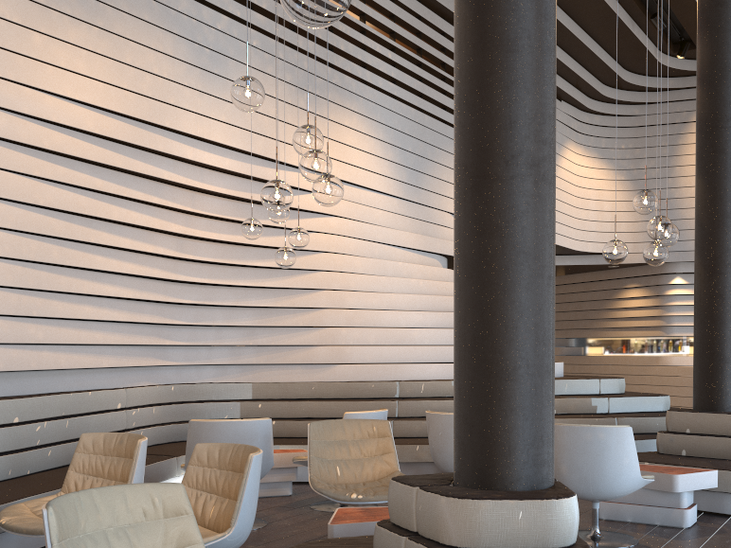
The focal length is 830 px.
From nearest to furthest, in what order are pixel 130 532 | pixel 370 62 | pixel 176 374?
pixel 130 532 < pixel 176 374 < pixel 370 62

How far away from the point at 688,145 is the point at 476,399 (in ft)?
42.1

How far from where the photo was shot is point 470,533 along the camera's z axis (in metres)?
2.73

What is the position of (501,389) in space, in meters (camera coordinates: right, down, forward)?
(0.48, 0.41, 2.94)

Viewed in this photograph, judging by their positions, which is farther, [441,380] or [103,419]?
[441,380]

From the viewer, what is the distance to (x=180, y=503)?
2785 millimetres

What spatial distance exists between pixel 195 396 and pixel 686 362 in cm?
1044

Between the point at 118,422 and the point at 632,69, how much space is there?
10767 mm

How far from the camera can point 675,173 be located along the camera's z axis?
14505mm

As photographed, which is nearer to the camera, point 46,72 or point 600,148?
point 46,72

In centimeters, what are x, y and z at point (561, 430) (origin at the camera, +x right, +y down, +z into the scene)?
(120, 96, 505)

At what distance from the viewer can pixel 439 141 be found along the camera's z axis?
10157mm

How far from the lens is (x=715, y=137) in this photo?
684 cm

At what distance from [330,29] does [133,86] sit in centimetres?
285

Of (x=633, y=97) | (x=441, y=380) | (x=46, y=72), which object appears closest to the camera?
(x=46, y=72)

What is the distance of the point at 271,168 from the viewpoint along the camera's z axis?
751 cm

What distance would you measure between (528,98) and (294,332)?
5264 millimetres

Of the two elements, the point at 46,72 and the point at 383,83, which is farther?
the point at 383,83

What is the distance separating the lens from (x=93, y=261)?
6.07 meters

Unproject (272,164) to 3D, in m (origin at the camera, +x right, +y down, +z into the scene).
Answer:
(-0.82, -0.95, 7.53)

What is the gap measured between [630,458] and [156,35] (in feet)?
14.7

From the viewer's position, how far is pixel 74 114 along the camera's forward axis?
5.74m

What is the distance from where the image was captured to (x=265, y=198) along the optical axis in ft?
14.1
